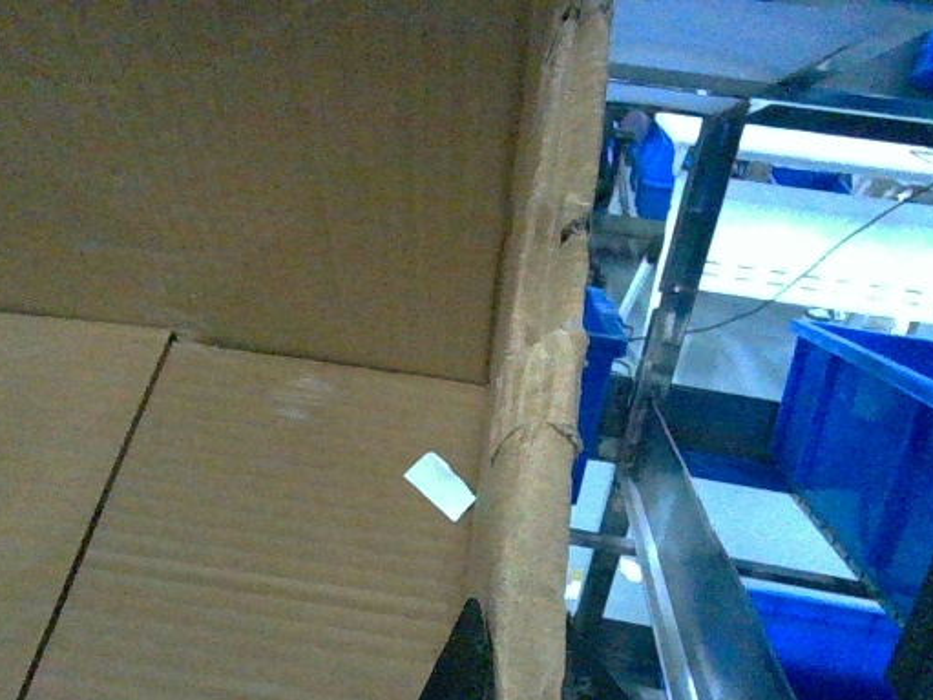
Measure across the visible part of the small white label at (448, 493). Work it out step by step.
Physical size ≈ 2.9 cm
Edge pixels: (417, 462), (466, 511)
Size in pixels = √((466 - 417)² + (511 - 462)²) = 69 px
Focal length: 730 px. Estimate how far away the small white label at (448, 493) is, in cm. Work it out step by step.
Distance = focal length × physical size / size in pixels = 730 × 2.9 / 69 = 30.7 cm
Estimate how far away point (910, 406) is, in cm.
59.3
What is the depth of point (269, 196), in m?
0.25
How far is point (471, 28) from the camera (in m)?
0.19
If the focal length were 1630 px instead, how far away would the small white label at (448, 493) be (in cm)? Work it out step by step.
Distance = focal length × physical size / size in pixels = 1630 × 2.9 / 69 = 68.5 cm
